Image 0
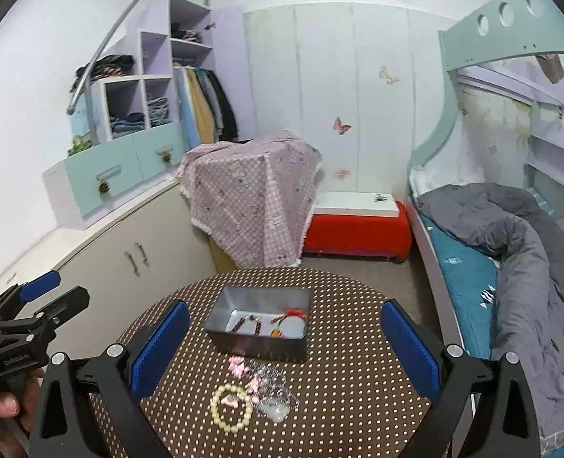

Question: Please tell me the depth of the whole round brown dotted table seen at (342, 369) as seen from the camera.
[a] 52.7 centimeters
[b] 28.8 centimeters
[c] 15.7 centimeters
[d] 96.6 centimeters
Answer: [b] 28.8 centimeters

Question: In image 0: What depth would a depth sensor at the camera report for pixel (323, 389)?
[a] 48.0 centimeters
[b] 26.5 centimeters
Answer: [b] 26.5 centimeters

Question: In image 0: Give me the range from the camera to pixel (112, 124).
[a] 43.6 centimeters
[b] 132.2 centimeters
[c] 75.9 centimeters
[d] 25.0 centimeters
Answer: [c] 75.9 centimeters

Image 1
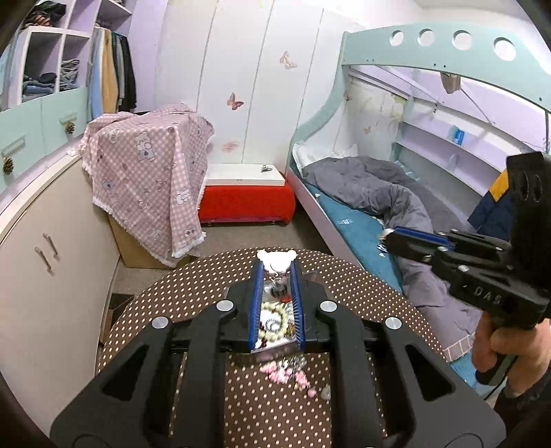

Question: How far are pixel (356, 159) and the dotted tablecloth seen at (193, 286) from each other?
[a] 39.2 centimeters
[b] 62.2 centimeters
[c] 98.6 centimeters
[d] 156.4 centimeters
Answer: [d] 156.4 centimeters

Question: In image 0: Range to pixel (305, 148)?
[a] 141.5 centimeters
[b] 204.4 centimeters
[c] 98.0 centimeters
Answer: [a] 141.5 centimeters

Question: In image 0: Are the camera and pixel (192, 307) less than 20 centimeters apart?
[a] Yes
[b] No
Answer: [b] No

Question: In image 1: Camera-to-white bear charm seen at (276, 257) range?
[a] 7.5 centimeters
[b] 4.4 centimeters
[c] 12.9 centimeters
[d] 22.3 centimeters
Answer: [c] 12.9 centimeters

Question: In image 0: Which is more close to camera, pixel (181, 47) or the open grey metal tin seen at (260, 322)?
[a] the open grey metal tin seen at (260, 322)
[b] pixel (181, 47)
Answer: [a] the open grey metal tin seen at (260, 322)

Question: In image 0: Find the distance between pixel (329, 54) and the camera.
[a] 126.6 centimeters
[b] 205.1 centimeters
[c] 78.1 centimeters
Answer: [a] 126.6 centimeters

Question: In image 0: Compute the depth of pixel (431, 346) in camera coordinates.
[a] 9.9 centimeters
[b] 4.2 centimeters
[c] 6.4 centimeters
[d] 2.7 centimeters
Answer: [c] 6.4 centimeters

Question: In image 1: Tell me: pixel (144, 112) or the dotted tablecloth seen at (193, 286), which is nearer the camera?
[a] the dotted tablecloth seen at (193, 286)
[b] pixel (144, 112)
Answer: [a] the dotted tablecloth seen at (193, 286)

